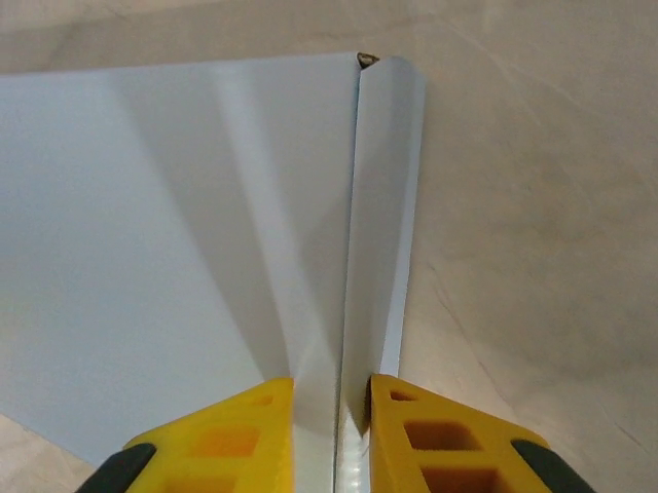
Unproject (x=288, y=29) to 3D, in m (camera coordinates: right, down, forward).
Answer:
(-0.010, -0.059, 0.108)

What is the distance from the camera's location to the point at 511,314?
99 mm

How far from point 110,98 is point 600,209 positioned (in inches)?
5.82

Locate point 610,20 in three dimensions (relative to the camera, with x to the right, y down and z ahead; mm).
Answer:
(56, -45, 79)

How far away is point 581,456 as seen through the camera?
100 millimetres

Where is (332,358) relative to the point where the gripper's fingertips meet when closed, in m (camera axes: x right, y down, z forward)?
(0.001, -0.008, 0.007)

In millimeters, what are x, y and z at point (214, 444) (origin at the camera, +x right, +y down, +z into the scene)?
(-20, 35, 71)

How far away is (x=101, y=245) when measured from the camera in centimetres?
14.4

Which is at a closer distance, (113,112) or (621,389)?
(621,389)

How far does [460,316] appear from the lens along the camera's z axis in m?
0.105

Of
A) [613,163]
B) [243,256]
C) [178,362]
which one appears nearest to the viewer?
[613,163]

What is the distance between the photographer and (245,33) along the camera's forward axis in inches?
4.50

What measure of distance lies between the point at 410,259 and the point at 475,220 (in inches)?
0.76

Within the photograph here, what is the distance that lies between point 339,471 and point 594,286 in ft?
0.251

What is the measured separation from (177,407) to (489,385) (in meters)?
0.101

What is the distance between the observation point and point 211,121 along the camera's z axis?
11.7 centimetres

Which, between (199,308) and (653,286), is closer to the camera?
(653,286)

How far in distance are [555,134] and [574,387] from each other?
60 millimetres

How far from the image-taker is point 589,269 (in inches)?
3.53

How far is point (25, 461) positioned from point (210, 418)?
0.841 feet

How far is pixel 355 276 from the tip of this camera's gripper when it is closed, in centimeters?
2.9

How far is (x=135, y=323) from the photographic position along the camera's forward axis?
0.140 m

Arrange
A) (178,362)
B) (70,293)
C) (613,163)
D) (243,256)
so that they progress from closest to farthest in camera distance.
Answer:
1. (613,163)
2. (243,256)
3. (178,362)
4. (70,293)

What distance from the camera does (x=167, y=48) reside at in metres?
0.128

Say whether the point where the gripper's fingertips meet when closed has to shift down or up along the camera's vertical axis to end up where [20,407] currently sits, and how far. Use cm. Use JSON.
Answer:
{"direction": "down", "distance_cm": 3.2}

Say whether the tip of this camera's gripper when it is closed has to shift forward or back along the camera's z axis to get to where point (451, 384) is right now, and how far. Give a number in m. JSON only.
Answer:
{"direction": "forward", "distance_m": 0.018}
